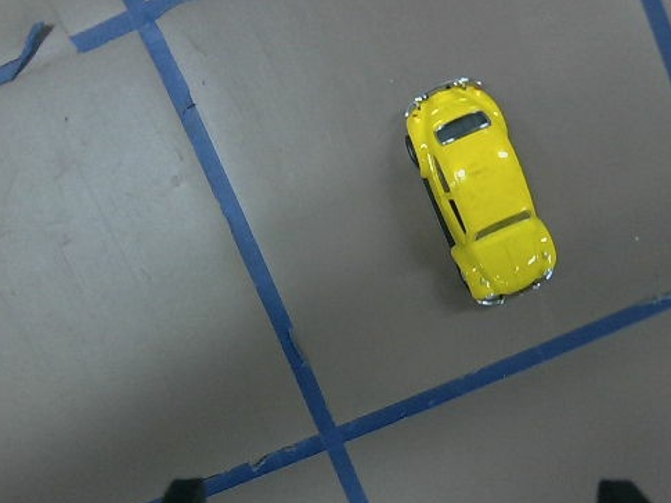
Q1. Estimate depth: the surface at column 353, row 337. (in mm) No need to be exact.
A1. 339 mm

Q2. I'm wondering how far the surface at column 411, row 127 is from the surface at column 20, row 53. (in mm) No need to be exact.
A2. 199 mm

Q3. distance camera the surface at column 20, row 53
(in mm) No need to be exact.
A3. 325 mm

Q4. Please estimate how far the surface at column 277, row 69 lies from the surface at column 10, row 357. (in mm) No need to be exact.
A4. 207 mm

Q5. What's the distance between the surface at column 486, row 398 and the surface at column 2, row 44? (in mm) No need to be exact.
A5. 308 mm

